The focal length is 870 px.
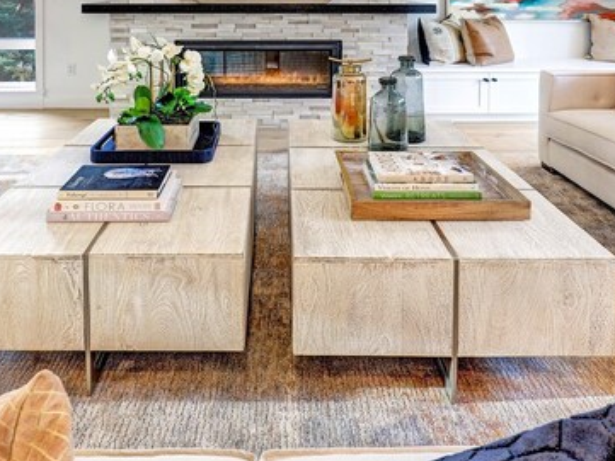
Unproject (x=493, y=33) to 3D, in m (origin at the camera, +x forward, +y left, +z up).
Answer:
(7.55, -1.60, 1.71)

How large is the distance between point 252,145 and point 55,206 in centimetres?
134

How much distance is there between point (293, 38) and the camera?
6909 mm

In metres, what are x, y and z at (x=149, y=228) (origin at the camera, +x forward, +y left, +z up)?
(2.45, 0.45, 0.00)

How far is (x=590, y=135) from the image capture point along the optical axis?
14.5ft

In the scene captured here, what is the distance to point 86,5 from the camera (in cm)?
665

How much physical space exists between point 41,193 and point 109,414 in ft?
3.05

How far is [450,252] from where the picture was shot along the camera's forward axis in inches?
90.2

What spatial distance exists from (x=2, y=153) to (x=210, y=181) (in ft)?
10.7

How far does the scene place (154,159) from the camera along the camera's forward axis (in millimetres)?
3224

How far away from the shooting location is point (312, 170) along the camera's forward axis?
321 centimetres

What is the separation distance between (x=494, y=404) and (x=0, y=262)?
1328 millimetres

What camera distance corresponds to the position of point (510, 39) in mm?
7940

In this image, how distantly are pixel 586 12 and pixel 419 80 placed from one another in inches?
202

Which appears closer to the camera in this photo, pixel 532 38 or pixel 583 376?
pixel 583 376

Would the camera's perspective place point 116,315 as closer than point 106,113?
Yes

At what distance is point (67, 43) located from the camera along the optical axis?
7.85 metres

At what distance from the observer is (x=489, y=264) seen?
2.23 metres

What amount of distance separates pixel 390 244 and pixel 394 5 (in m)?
4.80

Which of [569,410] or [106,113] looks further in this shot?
[106,113]

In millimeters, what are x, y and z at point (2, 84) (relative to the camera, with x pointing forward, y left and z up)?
(8099, 2913, 1397)
